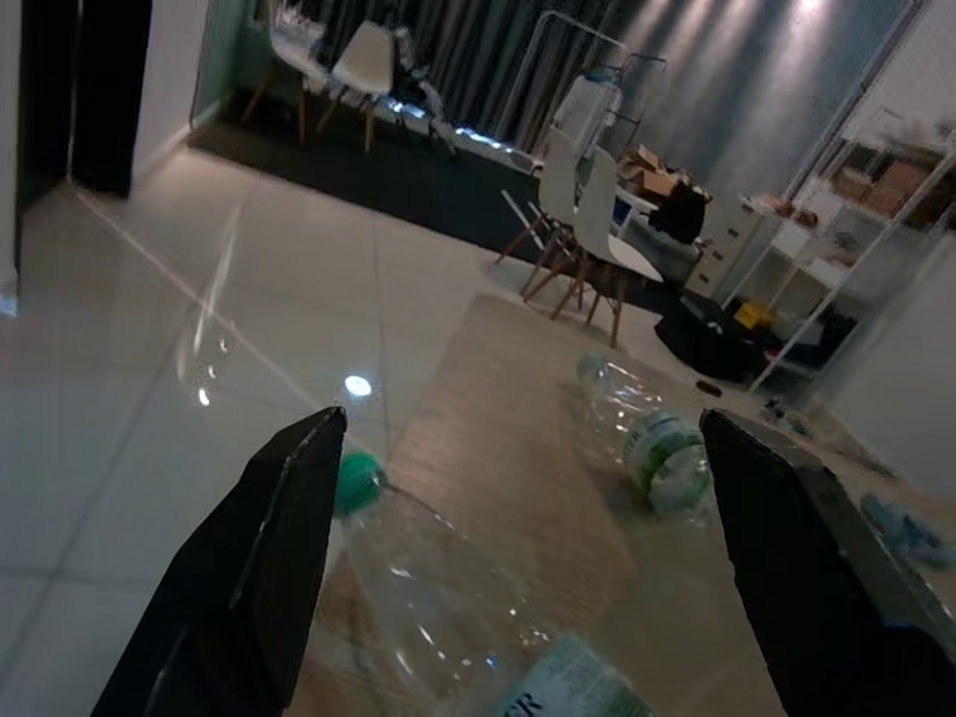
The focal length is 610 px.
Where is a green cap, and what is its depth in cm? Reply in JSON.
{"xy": [363, 478], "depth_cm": 30.8}
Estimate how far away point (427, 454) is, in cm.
40.9
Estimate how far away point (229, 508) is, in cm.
7.6
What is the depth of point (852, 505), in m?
0.078
